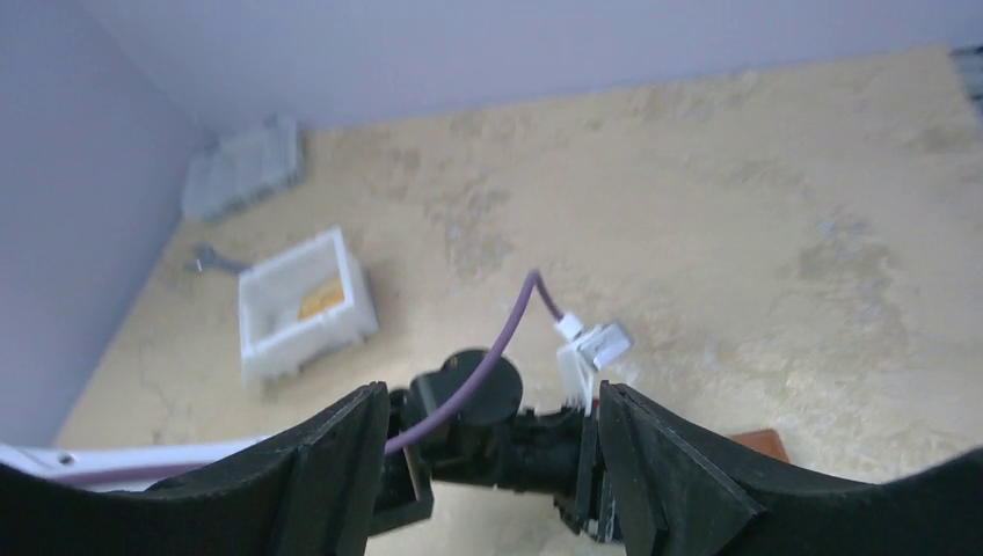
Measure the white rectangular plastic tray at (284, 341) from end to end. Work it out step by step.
Actual span ≈ 16.1 cm
Edge pixels: (240, 335), (364, 276)
Apparent span = √((364 − 240)² + (335 − 276)²) = 137 px
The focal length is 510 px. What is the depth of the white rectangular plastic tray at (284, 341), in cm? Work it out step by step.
Depth = focal length × actual span ÷ apparent span = 510 × 16.1 ÷ 137 = 59.9 cm
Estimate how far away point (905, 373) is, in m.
0.418
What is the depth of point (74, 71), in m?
0.744
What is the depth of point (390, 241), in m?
0.671
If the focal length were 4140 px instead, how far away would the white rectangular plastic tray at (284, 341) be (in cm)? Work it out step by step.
Depth = focal length × actual span ÷ apparent span = 4140 × 16.1 ÷ 137 = 486.5 cm
